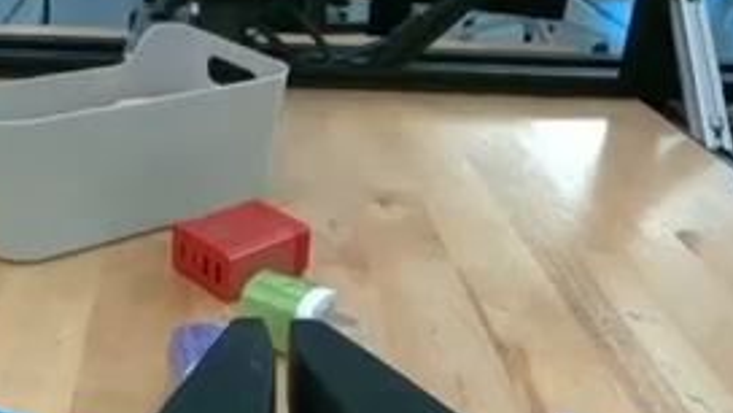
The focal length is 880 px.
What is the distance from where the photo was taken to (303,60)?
840 mm

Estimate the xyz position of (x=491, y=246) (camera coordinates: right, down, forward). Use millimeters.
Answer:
(74, 25, 563)

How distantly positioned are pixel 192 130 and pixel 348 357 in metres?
0.42

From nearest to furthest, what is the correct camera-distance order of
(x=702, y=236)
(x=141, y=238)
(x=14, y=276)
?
(x=14, y=276) < (x=141, y=238) < (x=702, y=236)

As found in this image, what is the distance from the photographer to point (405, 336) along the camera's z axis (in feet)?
1.50

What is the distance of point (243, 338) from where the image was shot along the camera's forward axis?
3.88 inches

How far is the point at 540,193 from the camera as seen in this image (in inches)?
25.58

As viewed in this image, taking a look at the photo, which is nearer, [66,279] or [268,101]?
[66,279]

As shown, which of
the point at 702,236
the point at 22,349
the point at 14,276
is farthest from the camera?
the point at 702,236

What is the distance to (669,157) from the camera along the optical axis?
0.74 meters

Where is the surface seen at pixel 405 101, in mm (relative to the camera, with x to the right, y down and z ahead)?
(32, -97, 825)

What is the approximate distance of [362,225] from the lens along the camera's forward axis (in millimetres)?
573

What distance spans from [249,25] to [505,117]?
0.24m

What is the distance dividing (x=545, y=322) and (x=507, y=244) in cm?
9.1

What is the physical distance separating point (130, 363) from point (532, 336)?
205 mm

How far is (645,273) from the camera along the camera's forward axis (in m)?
0.55

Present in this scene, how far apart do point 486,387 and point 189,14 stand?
16.84 inches

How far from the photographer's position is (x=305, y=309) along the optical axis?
0.41m

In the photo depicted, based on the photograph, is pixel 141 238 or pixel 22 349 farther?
pixel 141 238

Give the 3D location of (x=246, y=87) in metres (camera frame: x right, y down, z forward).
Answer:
(-0.072, -0.070, 0.514)

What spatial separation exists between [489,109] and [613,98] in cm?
13.3

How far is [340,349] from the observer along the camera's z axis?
0.315ft

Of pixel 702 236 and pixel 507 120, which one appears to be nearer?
pixel 702 236
